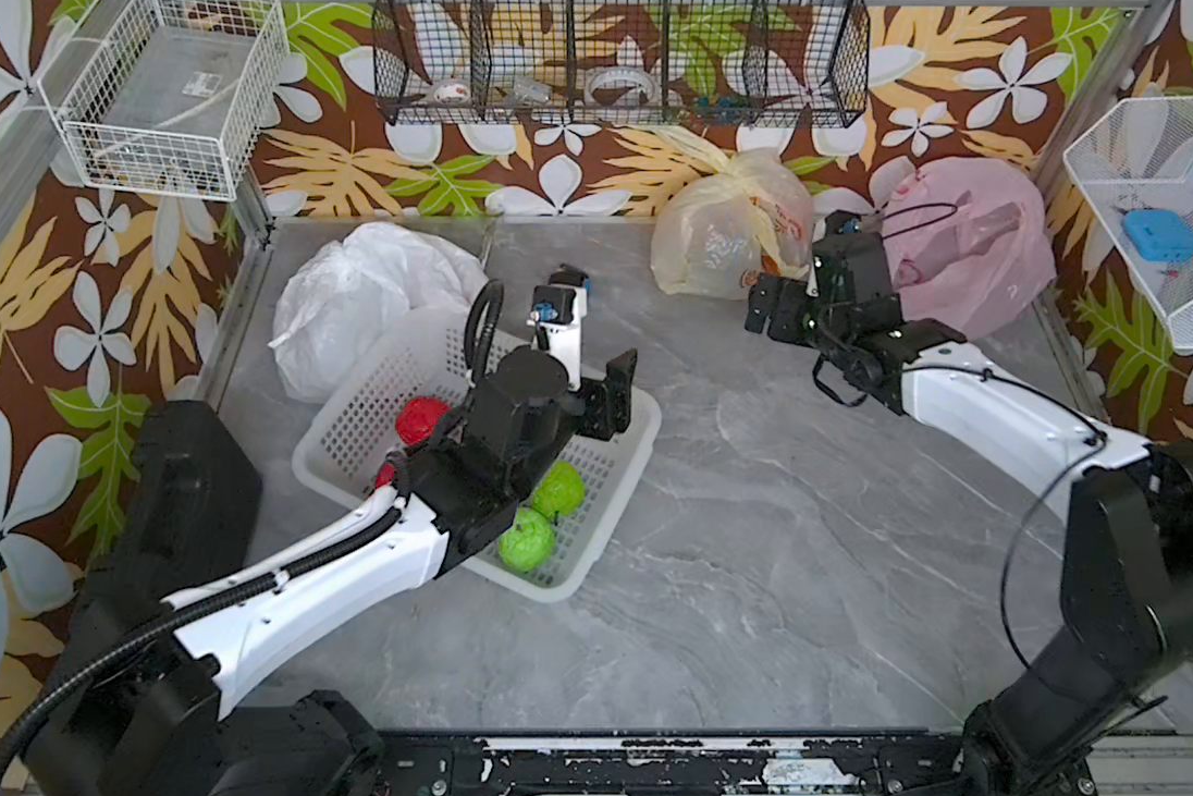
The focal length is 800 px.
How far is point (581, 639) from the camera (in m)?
0.850
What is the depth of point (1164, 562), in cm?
47.0
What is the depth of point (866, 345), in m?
0.688
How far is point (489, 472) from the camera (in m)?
0.619
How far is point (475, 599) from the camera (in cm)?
87.8
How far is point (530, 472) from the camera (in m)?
0.640
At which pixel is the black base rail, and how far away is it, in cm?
(895, 783), 75.2 cm
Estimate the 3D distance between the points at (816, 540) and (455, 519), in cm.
51.0
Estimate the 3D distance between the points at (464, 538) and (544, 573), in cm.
32.4
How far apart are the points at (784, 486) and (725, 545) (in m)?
0.109
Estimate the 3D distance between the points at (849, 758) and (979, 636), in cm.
19.7
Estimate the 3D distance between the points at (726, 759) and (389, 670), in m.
0.352
